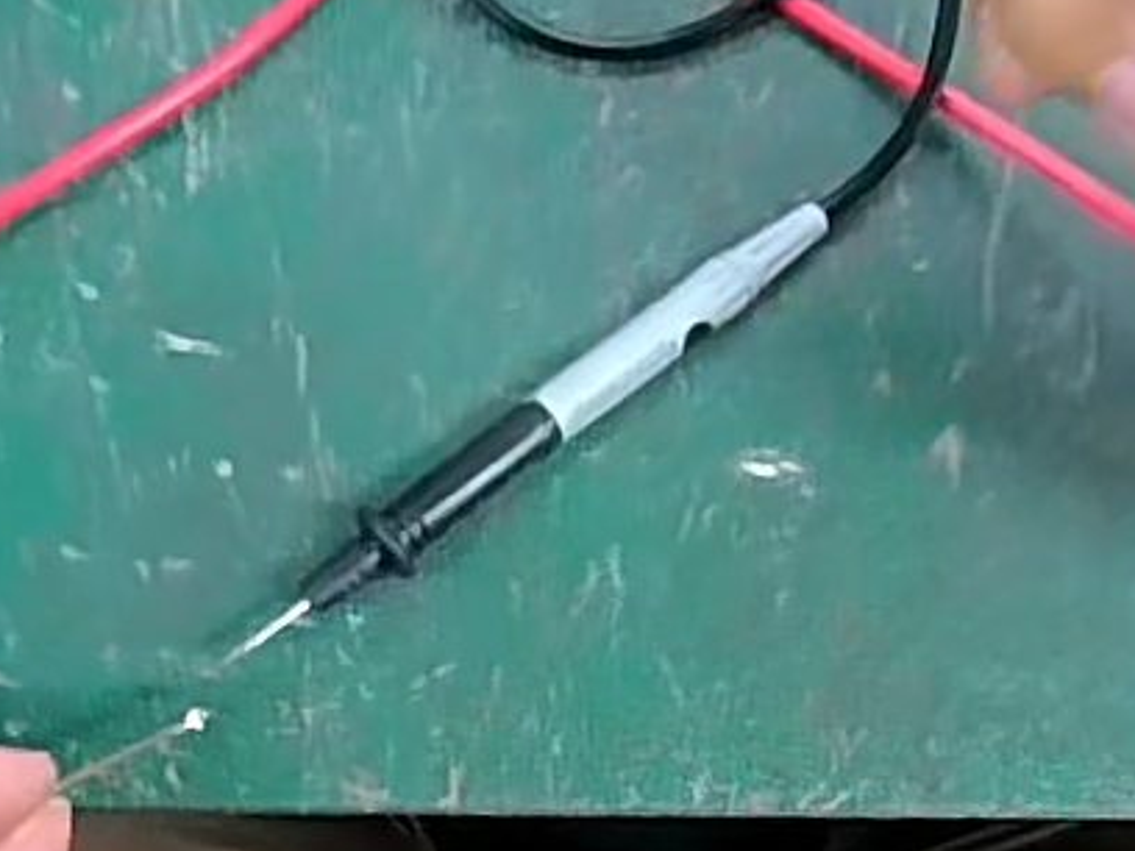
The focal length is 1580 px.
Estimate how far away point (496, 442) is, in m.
0.241
